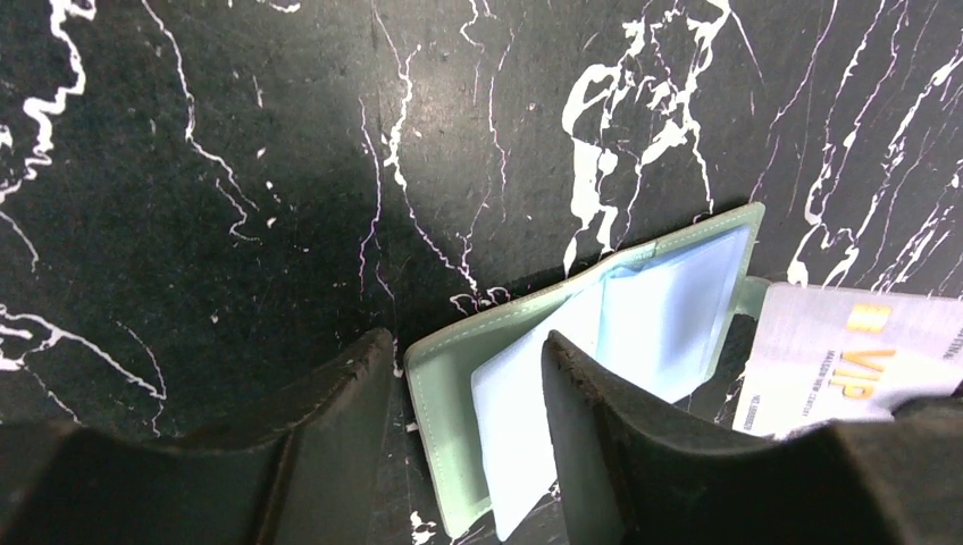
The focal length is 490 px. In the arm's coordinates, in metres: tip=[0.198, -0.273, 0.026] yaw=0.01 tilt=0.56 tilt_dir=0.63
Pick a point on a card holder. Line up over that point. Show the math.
Card holder: at (446, 357)
Where the gripper would land: (460, 330)
Error right in the image ≈ -0.005 m
Error up in the image ≈ -0.008 m
Image right, in the arm's axes = (cos(yaw), sin(yaw)) = (cos(0.01), sin(0.01)) = (1.000, 0.010)
Image up, in the arm's axes = (-sin(yaw), cos(yaw)) = (-0.010, 1.000)
Move = error right × image right + error up × image up = -0.005 × (1.000, 0.010) + (-0.008) × (-0.010, 1.000) = (-0.005, -0.008) m
New position = tip + move = (0.198, -0.273) + (-0.005, -0.008) = (0.193, -0.281) m
Length of the move = √((-0.005)² + (-0.008)²) = 0.009 m
Lined up already (within 0.02 m)? 0.009 < 0.02, so yes
